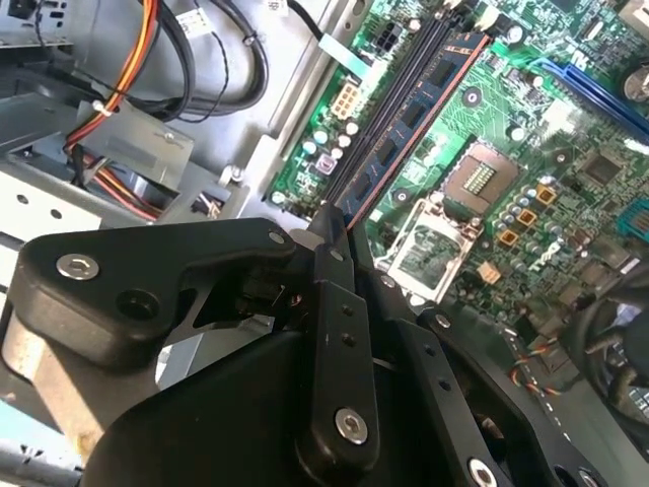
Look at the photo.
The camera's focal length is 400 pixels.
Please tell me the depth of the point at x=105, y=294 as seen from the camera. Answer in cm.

6.6 cm, roughly.

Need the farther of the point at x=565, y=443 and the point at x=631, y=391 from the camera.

The point at x=631, y=391 is further.

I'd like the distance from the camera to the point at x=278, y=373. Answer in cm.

Depth: 7.6 cm.

